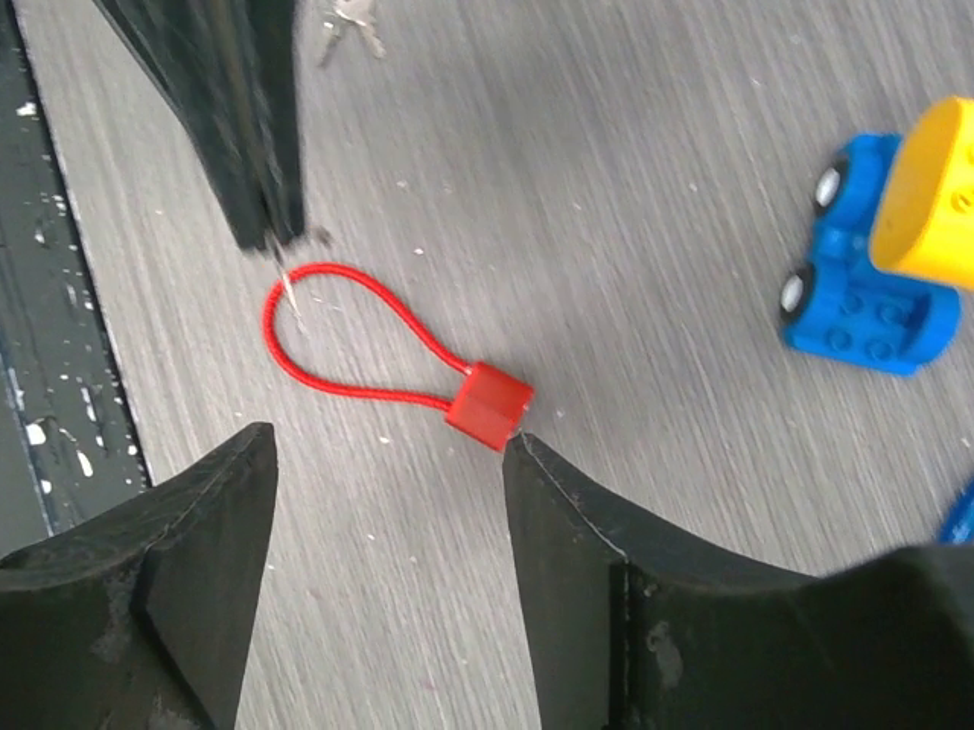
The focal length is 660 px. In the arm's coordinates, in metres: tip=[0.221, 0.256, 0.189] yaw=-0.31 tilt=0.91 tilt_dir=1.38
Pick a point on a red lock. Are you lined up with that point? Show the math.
Red lock: at (490, 403)
Spot straight below the gripper: (447, 410)
Gap right in the image ~ 0.021 m
Gap up in the image ~ 0.004 m
Image right, in the arm's axes = (cos(yaw), sin(yaw)) = (cos(-0.31), sin(-0.31)) = (0.952, -0.305)
Image up, in the arm's axes = (-sin(yaw), cos(yaw)) = (0.305, 0.952)
Move = gap right * image right + gap up * image up = 0.021 * (0.952, -0.305) + 0.004 * (0.305, 0.952) = (0.021, -0.003) m
Goal = tip + move = (0.221, 0.256) + (0.021, -0.003) = (0.242, 0.253) m
Length of the move = sqrt(0.021**2 + (-0.003)**2) = 0.021 m
Lined up (within 0.02 m)? 0.021 >= 0.02, so no
